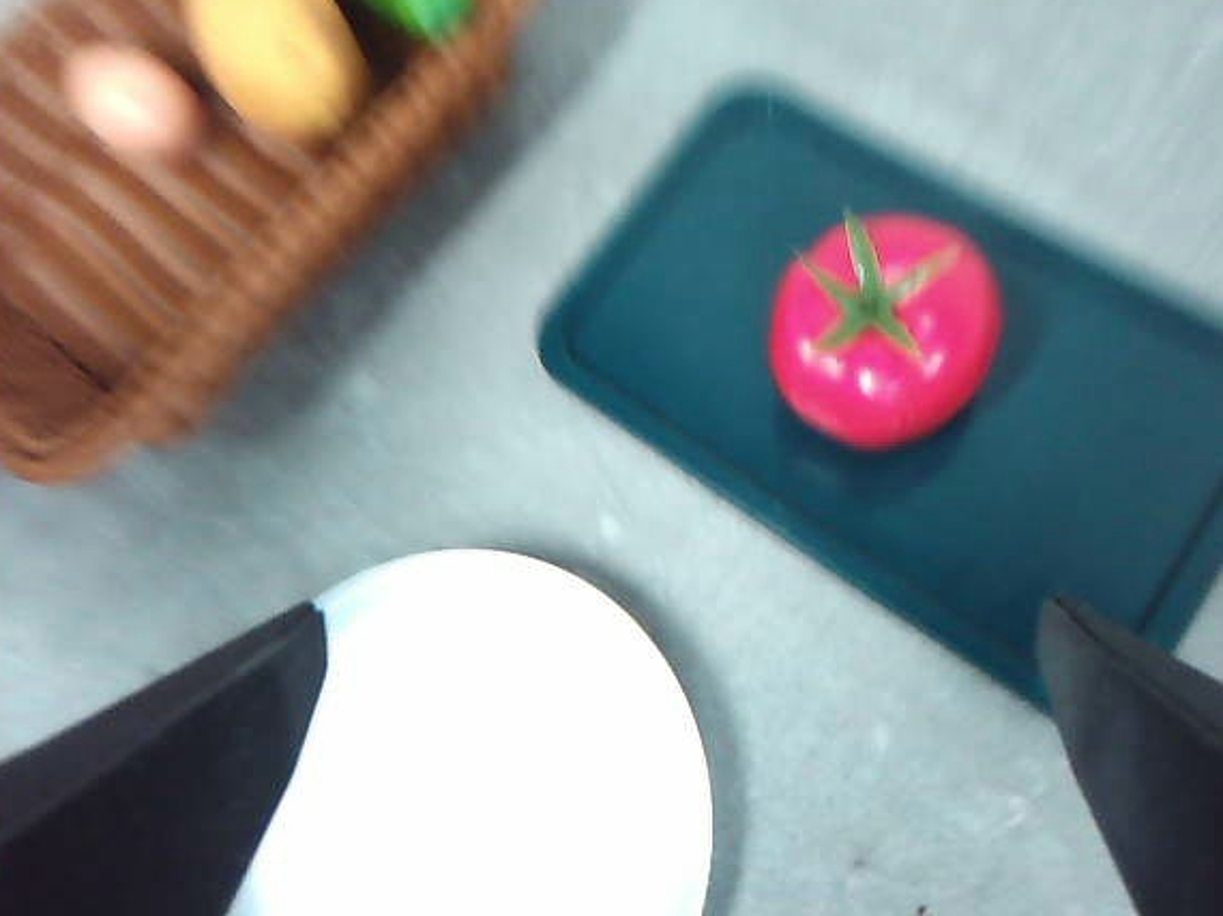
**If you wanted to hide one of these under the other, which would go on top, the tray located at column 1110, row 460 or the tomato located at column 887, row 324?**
the tray

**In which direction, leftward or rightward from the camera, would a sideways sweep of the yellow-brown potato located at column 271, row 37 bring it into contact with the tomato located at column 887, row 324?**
rightward

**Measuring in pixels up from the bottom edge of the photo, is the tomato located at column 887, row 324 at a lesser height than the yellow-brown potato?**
yes

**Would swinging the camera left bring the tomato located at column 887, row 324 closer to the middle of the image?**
no

